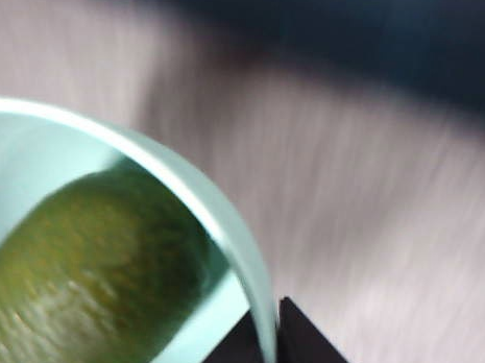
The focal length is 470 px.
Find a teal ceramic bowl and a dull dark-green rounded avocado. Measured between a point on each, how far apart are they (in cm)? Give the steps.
Teal ceramic bowl: at (4, 152), depth ≈ 12.9 cm
Dull dark-green rounded avocado: at (97, 280), depth ≈ 11.2 cm
Offset in the image plane ≈ 4.5 cm
Depth offset = 12.9 - 11.2 = 1.7 cm
Distance = sqrt(offset in the image plane^2 + depth offset^2) = sqrt(4.5^2 + 1.7^2) = 4.8 cm
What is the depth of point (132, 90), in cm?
19.6
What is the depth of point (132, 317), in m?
0.115
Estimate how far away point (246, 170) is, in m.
0.192
